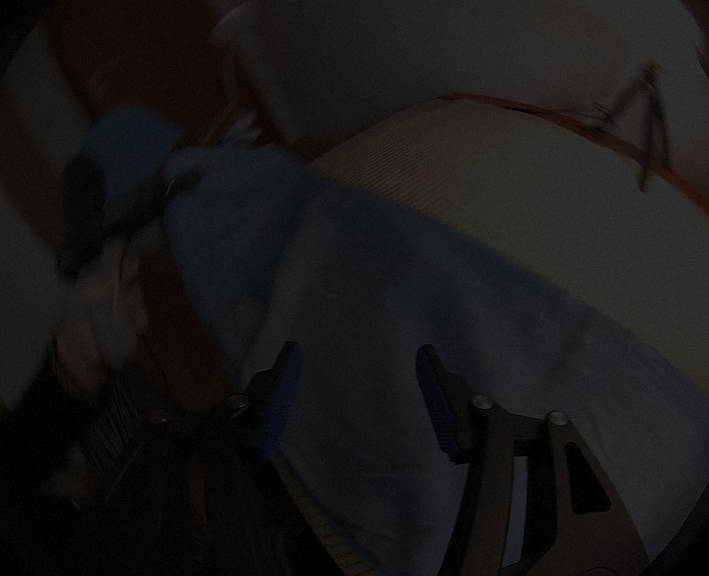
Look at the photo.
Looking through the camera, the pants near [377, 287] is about 8.0in away.
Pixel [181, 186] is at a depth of 8.4in.
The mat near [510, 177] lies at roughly 9.9in from the camera.
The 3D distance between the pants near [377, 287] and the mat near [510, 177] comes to 8.0in.
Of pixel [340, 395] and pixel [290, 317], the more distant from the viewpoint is pixel [290, 317].
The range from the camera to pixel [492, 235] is 8.4in.
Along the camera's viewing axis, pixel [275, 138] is 50.6in out.
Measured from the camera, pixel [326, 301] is 8.4in away.
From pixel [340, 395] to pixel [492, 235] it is 7.1in.
